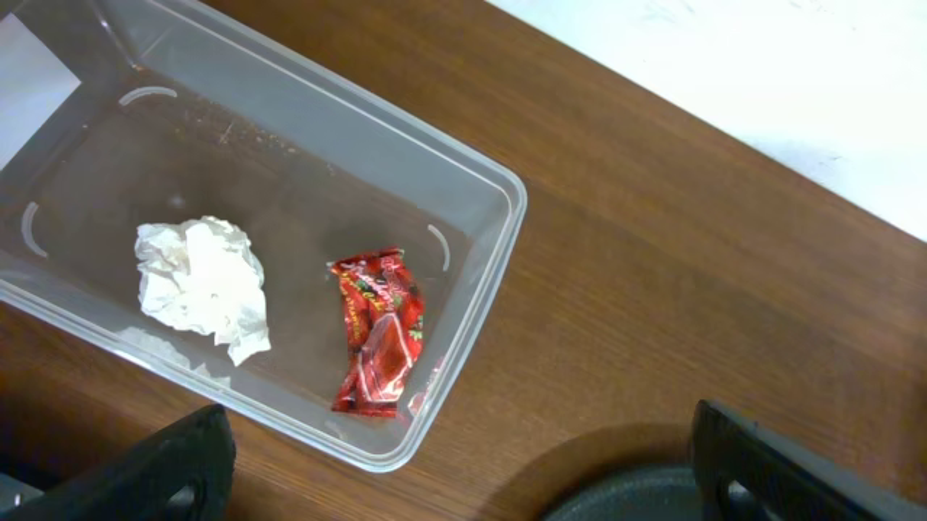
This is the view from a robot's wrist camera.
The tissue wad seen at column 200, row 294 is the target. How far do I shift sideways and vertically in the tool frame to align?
16.7 centimetres left, 7.6 centimetres down
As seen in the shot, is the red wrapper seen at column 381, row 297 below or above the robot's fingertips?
above
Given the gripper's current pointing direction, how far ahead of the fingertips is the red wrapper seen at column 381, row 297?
20.7 centimetres
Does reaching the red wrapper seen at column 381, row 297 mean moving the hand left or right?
left
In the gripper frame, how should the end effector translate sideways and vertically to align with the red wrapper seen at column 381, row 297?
5.7 centimetres left, 9.1 centimetres down
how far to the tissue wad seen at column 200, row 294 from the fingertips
26.0 centimetres
